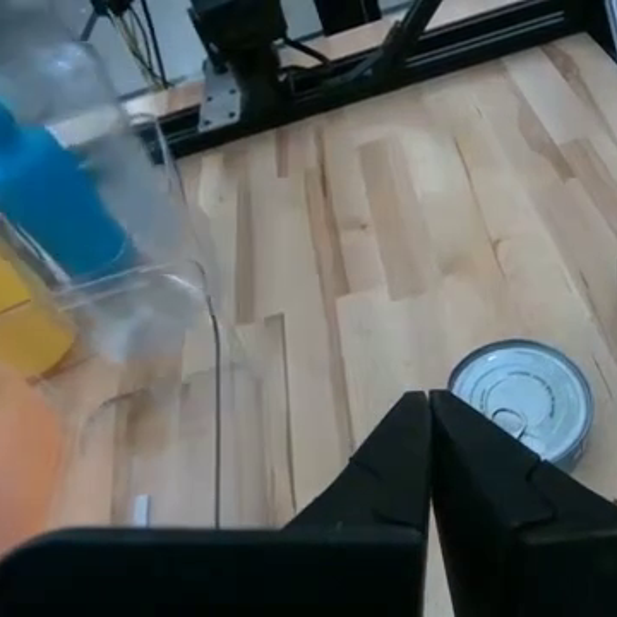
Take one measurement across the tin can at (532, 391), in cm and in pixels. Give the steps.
Physical span: about 8.1 cm
Endpoints: (476, 350), (587, 431)
Span in pixels = sqrt((587 - 476)^2 + (431 - 350)^2) = 137 px
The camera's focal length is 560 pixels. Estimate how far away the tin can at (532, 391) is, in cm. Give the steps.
Depth = focal length * physical span / span in pixels = 560 * 8.1 / 137 = 33.1 cm
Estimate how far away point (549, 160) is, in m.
0.490
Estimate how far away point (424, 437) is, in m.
0.083
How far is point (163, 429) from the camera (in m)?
0.410
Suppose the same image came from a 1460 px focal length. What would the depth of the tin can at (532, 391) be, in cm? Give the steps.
Depth = focal length * physical span / span in pixels = 1460 * 8.1 / 137 = 86.3 cm
